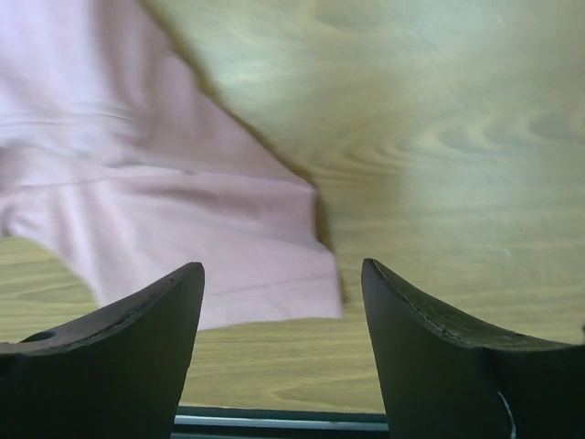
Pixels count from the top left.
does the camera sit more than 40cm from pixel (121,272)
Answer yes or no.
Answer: No
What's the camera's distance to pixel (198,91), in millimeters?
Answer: I'd say 192mm.
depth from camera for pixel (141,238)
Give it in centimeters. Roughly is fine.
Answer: About 23cm.
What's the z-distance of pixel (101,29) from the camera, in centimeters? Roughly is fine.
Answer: Its depth is about 19cm.
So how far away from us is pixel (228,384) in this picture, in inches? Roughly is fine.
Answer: Estimated at 11in.
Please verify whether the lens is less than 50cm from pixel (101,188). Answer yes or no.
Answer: Yes
